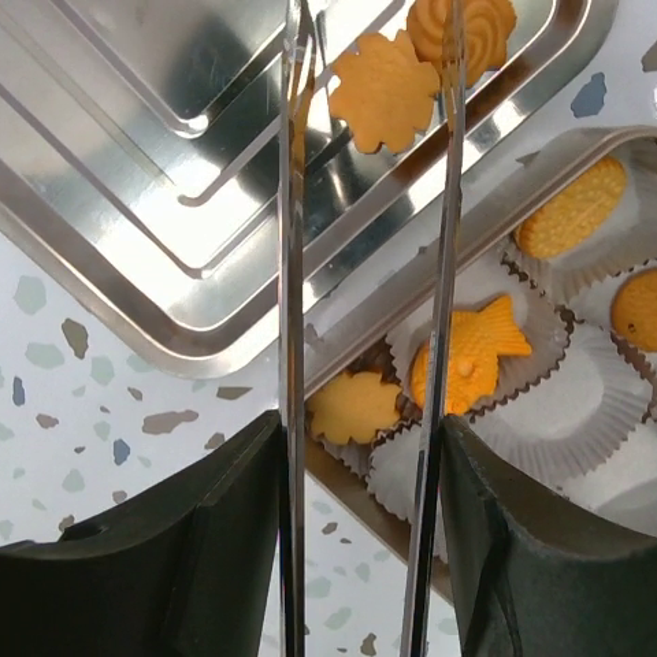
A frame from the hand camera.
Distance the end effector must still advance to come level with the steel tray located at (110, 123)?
0.136 m.
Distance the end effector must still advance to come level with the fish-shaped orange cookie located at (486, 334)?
0.077 m.
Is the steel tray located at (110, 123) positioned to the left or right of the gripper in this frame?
Left.
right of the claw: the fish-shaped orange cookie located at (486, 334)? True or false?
True.
